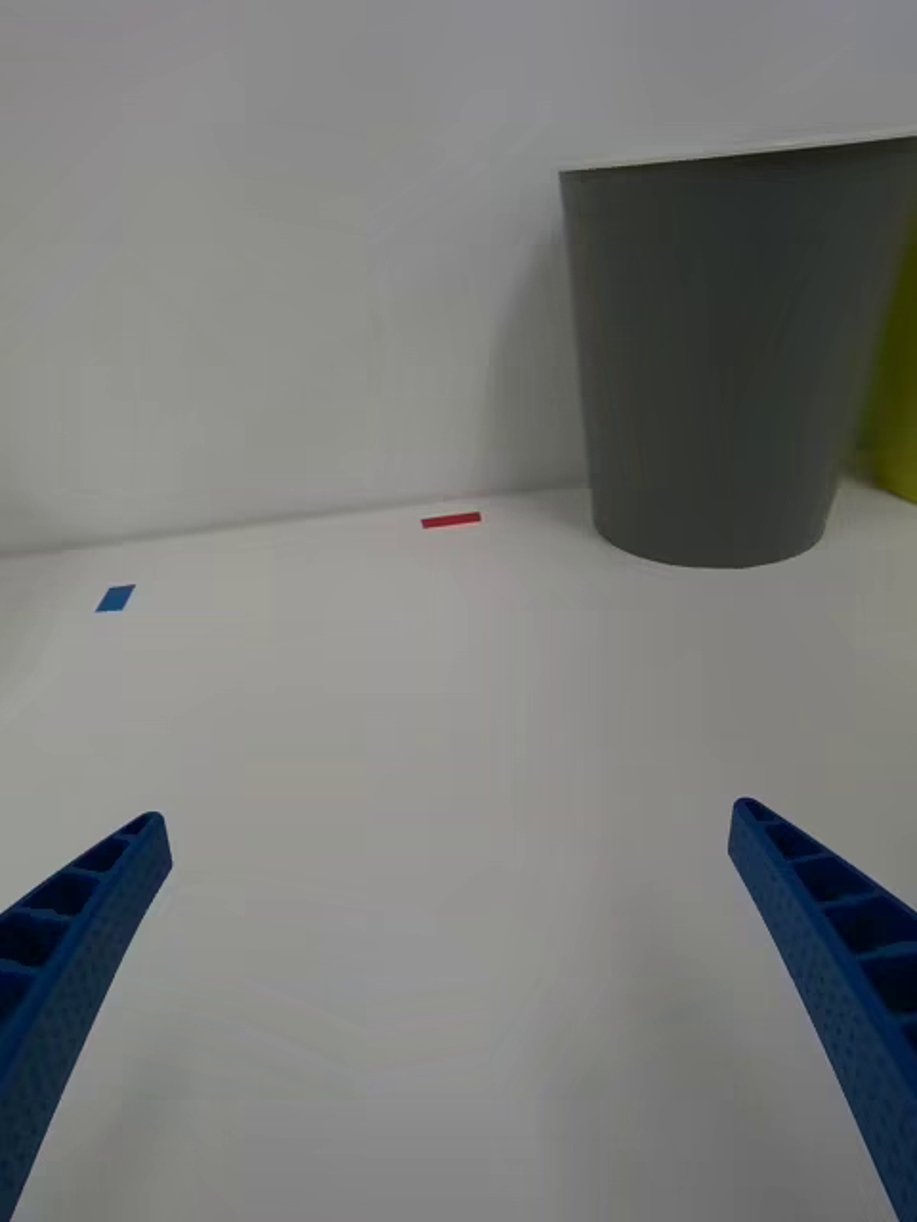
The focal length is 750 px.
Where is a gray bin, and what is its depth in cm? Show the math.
Location: (726, 350)
Edges: (738, 156), (777, 559)
Apparent size = sqrt((777 - 738)^2 + (559 - 156)^2) = 405 px
Real size ≈ 23.2 cm
Depth = focal length * real size / apparent size = 750 * 23.2 / 405 = 43.0 cm
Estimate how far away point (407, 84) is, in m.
0.475
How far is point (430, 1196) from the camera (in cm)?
19.5
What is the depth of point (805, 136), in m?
0.515
